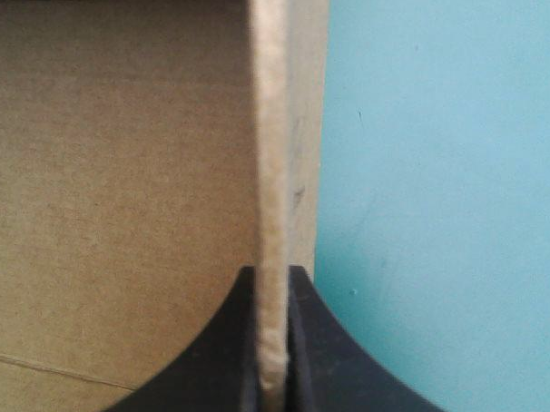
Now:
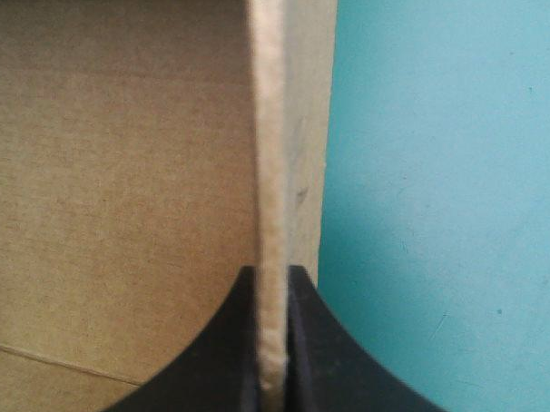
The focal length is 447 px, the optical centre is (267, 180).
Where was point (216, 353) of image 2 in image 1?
on the gripper
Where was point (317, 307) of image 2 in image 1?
on the gripper
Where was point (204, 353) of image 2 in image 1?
on the gripper
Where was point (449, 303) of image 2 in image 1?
hidden
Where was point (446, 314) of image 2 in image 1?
hidden
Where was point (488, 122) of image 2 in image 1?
[327, 144]
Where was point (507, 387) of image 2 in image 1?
hidden
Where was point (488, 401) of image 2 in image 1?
hidden
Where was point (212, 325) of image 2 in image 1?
on the gripper
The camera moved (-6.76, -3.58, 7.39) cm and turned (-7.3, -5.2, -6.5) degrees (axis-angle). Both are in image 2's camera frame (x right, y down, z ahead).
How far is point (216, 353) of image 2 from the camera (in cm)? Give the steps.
Match in image 1: it moves with the camera, so can't triangulate
Depth ≈ 7.7 cm
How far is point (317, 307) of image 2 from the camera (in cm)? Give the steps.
Match in image 1: it moves with the camera, so can't triangulate
Depth ≈ 9.5 cm
